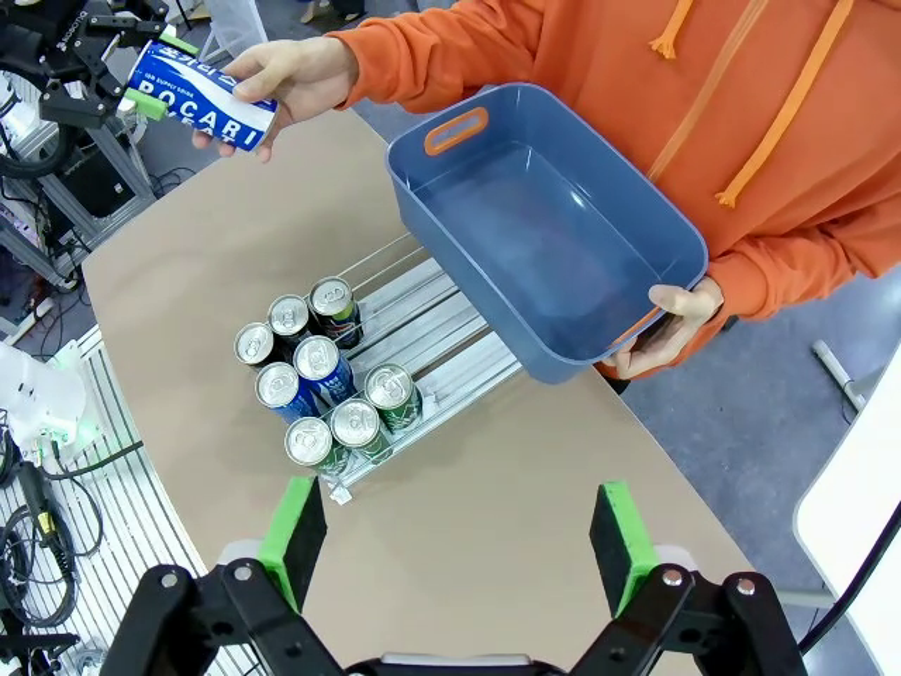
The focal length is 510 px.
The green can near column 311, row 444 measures 48 millimetres across.
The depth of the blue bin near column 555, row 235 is 520 millimetres.
